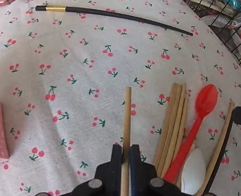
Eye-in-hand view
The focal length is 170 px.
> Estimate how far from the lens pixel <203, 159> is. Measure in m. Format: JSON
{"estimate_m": 0.163}
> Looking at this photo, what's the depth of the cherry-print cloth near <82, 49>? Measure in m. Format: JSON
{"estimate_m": 0.202}
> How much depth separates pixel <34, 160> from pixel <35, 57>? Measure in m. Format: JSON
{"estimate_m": 0.043}
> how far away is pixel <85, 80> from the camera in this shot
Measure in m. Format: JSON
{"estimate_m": 0.187}
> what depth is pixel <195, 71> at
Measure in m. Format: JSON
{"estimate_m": 0.214}
